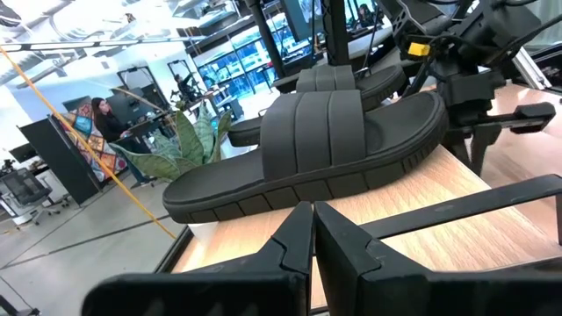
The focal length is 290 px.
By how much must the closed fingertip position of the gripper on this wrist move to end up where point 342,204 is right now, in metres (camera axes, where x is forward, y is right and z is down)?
(0.090, 0.031, 0.011)

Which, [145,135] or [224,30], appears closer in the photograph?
[145,135]

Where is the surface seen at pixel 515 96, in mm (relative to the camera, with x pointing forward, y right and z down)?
(559, 460, -127)

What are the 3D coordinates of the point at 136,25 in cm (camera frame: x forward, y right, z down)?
(420.9, -219.2, -203.2)

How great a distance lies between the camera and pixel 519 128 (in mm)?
394

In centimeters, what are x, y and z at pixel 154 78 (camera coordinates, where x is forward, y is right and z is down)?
(446.1, -202.3, -130.0)

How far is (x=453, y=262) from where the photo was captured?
12.6 cm

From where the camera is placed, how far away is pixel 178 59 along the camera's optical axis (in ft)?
14.760

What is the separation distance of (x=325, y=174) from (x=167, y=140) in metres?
0.359

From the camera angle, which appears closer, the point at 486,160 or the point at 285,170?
the point at 285,170

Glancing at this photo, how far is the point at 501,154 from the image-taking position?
0.420 metres

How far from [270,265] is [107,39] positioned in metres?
5.170

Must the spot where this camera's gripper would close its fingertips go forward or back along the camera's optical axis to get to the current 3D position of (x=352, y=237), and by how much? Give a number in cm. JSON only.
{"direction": "back", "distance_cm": 3.5}

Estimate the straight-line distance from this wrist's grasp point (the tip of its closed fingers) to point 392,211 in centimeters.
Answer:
8.1

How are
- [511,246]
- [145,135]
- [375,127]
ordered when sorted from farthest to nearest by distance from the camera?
[145,135] > [375,127] > [511,246]

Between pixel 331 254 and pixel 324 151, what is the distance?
120mm

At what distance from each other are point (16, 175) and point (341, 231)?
6.042 meters

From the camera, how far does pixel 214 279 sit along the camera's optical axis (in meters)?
0.035

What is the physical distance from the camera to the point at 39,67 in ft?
13.259

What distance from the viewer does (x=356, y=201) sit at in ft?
0.636

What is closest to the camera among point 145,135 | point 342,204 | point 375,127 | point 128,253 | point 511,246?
point 511,246

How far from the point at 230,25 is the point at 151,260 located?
367.4 cm

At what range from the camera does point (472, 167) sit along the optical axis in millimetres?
385

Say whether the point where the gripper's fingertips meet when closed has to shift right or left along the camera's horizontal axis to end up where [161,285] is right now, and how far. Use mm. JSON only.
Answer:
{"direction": "left", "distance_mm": 25}

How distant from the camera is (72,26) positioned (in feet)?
12.592

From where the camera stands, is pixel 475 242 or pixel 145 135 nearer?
pixel 475 242

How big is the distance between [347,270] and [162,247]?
2.773 meters
